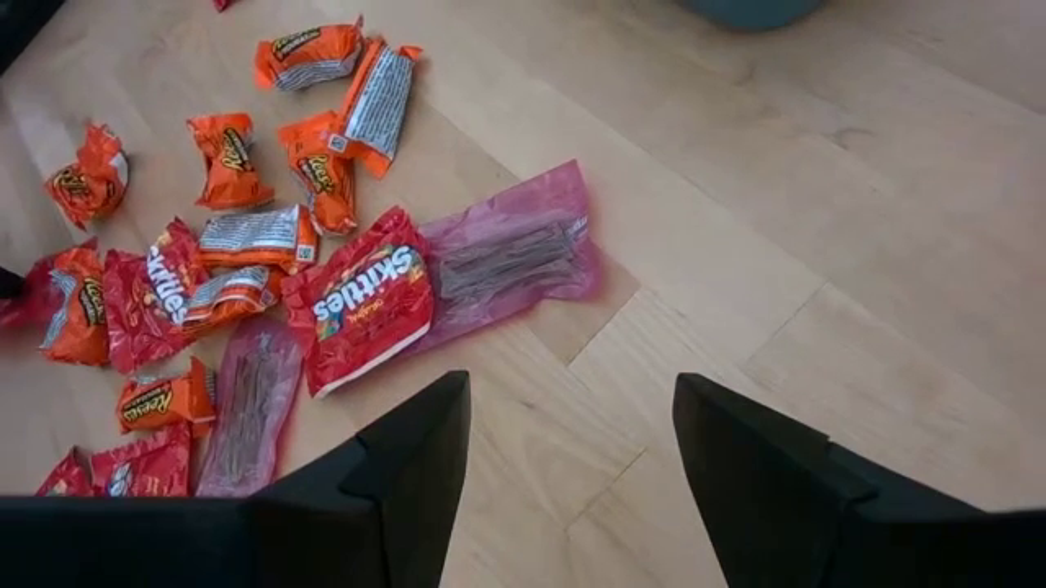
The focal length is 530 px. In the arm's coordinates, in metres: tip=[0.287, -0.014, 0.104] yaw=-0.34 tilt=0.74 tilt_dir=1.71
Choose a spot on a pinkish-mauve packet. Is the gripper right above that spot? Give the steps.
Pinkish-mauve packet: at (514, 255)
Spot straight below the gripper: (661, 417)
Offset right in the picture ≈ -0.060 m
Offset up in the picture ≈ 0.072 m
Picture right, in the arm's axes = (cos(yaw), sin(yaw)) = (cos(-0.34), sin(-0.34)) = (0.943, -0.333)
Picture up, in the arm's axes = (-sin(yaw), cos(yaw)) = (0.333, 0.943)
Move = offset right * picture right + offset up * picture up = -0.060 * (0.943, -0.333) + 0.072 * (0.333, 0.943) = (-0.033, 0.088) m
Target = tip + move = (0.287, -0.014) + (-0.033, 0.088) = (0.254, 0.074) m
Length of the move = sqrt((-0.033)^2 + 0.088^2) = 0.094 m
Lined up (within 0.02 m)? 0.094 >= 0.02, so no
